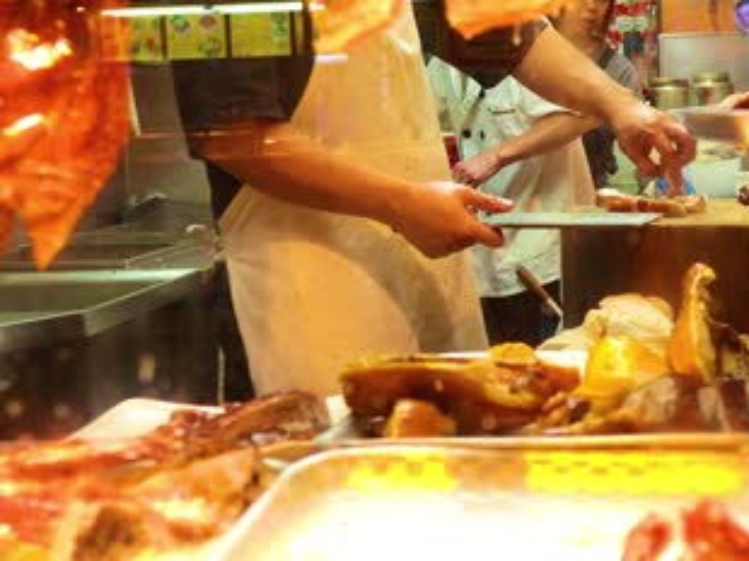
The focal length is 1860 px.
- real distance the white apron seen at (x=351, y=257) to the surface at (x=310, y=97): 24 centimeters.
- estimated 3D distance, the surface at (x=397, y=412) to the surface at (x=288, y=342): 59 centimeters.
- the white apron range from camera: 247 centimeters.
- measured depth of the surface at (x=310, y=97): 234 centimeters.
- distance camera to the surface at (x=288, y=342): 245 centimeters.
